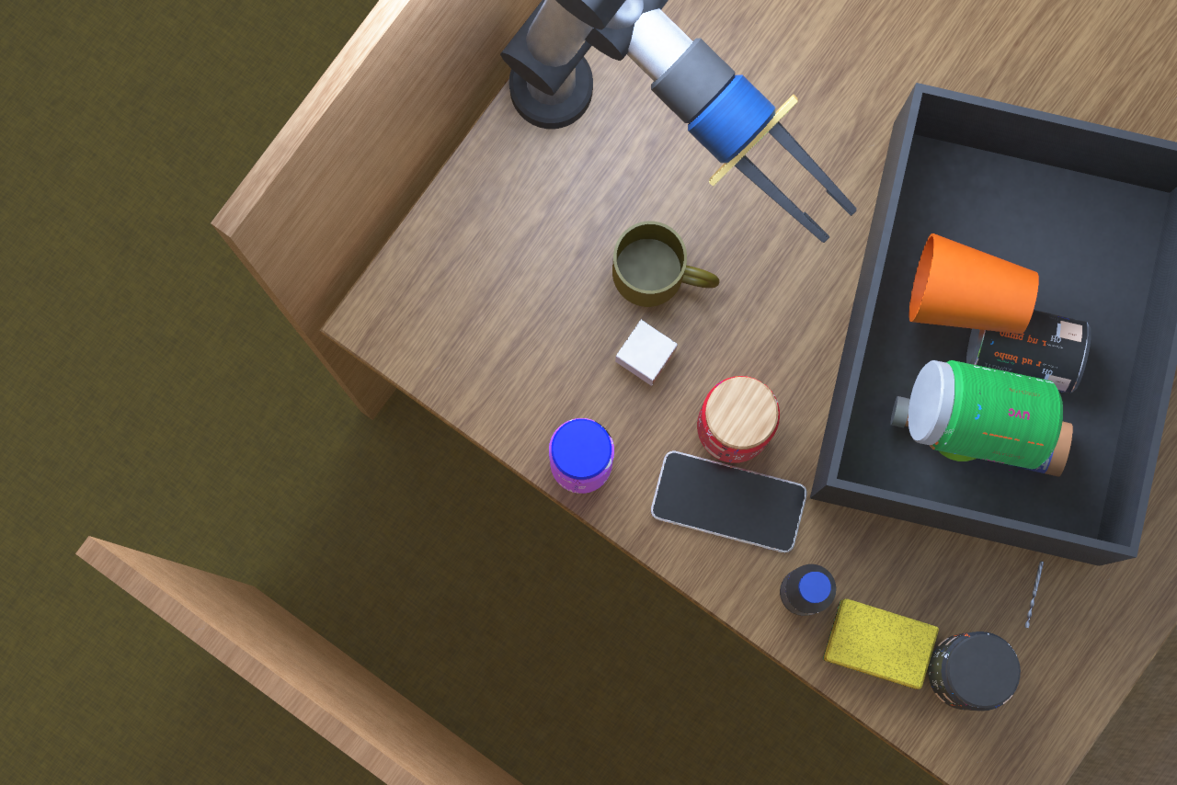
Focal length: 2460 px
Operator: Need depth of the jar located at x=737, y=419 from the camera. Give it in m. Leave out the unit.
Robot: 2.38
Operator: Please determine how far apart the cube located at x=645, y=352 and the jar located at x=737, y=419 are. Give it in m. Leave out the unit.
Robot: 0.14
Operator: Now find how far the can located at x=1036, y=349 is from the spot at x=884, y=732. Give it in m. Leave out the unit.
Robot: 0.41
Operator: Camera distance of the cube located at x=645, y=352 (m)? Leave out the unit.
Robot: 2.47
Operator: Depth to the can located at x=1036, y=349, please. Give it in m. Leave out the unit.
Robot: 2.44
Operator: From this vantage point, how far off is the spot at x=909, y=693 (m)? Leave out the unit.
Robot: 2.47
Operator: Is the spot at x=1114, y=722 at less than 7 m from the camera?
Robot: yes
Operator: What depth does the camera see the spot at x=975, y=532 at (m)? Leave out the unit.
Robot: 2.45
